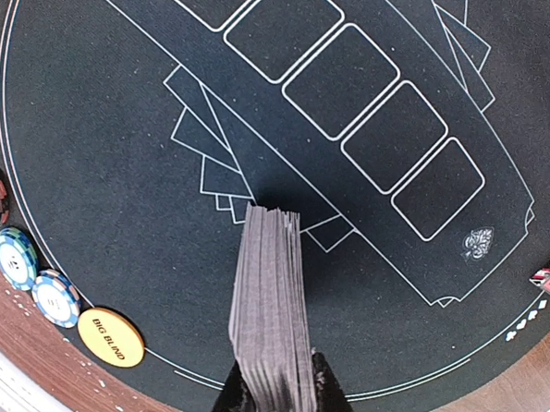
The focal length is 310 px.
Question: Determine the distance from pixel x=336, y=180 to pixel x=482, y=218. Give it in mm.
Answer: roughly 85 millimeters

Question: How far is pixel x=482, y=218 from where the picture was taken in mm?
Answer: The camera is 142 millimeters from pixel x=482, y=218.

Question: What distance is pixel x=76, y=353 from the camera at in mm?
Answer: The camera is 189 millimeters from pixel x=76, y=353.

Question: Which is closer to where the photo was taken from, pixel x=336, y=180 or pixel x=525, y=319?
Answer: Pixel x=336, y=180, it seems.

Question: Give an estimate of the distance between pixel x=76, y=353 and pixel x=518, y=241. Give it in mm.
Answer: Just about 312 millimeters.

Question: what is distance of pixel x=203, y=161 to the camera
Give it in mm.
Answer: The depth is 139 millimeters.

